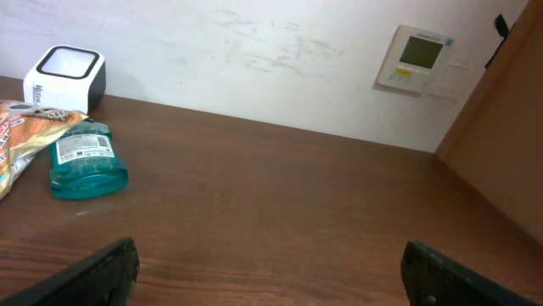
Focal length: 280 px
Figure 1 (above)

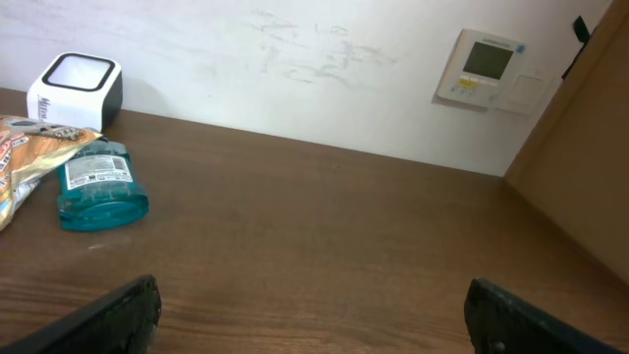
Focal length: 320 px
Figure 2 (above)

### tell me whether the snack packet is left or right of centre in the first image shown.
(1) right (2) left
2

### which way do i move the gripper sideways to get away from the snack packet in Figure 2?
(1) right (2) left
1

